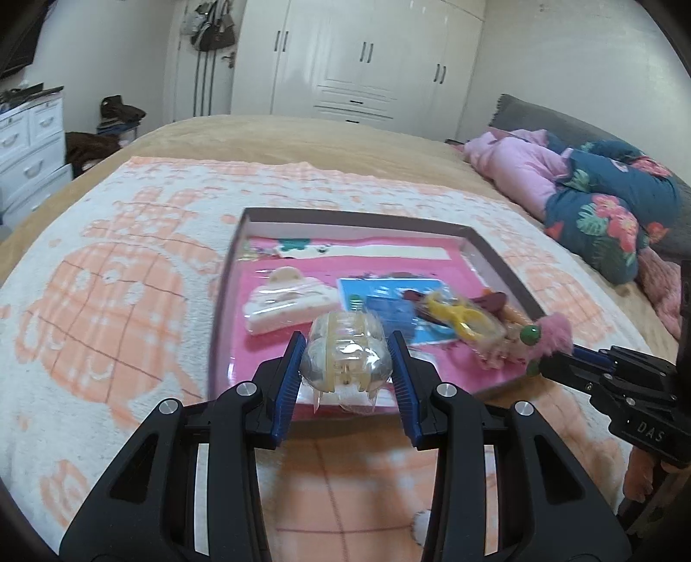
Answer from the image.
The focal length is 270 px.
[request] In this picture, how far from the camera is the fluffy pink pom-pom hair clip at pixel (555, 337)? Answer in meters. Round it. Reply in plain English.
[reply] From the viewpoint of this photo, the fluffy pink pom-pom hair clip at pixel (555, 337) is 0.12 m away.
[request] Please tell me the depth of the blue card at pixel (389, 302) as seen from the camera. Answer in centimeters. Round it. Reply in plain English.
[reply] The blue card at pixel (389, 302) lies at roughly 21 cm from the camera.
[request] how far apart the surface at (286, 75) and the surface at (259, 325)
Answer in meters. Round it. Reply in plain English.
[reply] distance from the surface at (286, 75) to the surface at (259, 325) is roughly 2.58 m
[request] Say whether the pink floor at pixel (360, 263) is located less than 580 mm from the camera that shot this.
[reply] Yes
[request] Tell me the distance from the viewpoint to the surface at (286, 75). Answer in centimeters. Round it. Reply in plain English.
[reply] The estimated depth of the surface at (286, 75) from the camera is 189 cm.
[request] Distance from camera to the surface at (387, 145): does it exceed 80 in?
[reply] No
